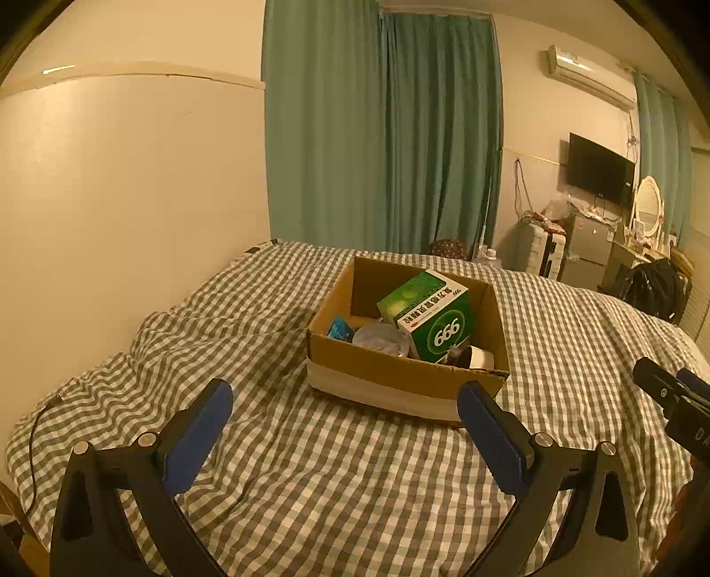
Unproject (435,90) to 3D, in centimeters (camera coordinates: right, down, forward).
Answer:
(73.0, -170.5, 163.3)

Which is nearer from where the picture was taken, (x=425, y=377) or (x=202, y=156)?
(x=425, y=377)

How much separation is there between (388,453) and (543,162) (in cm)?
231.1

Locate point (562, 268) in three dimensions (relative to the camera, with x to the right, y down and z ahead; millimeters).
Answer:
(1505, -230, 1445)

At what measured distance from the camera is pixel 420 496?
207 millimetres

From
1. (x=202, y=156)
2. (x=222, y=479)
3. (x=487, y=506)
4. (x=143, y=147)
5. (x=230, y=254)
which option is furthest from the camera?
(x=230, y=254)

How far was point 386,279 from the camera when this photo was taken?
40.5cm

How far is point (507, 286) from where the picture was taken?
1.681ft

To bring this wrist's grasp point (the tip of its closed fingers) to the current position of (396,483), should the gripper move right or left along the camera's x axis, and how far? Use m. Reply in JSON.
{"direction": "right", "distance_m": 0.051}

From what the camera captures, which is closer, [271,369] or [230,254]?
[271,369]

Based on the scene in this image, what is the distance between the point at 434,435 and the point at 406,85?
7.925ft

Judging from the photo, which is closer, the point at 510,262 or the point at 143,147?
the point at 143,147

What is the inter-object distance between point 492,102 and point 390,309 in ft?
7.410

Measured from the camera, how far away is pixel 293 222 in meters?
0.975

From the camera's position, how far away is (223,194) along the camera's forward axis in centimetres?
52.7

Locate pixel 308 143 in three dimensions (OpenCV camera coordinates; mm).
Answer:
(-145, -618, 939)

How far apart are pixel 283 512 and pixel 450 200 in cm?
230.2

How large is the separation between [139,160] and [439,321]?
513mm

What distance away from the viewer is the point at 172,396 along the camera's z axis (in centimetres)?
28.7

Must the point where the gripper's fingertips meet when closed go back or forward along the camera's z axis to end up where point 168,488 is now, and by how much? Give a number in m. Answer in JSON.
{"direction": "back", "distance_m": 0.081}

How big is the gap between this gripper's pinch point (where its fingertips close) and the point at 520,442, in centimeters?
8.7

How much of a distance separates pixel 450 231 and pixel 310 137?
1.612 m

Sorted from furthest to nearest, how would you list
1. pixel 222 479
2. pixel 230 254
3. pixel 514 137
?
pixel 514 137 > pixel 230 254 > pixel 222 479

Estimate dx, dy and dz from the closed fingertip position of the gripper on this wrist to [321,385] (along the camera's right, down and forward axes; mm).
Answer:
(-27, 62, 171)

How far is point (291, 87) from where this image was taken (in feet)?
2.421

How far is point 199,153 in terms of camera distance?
0.429 meters

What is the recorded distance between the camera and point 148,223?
362 mm
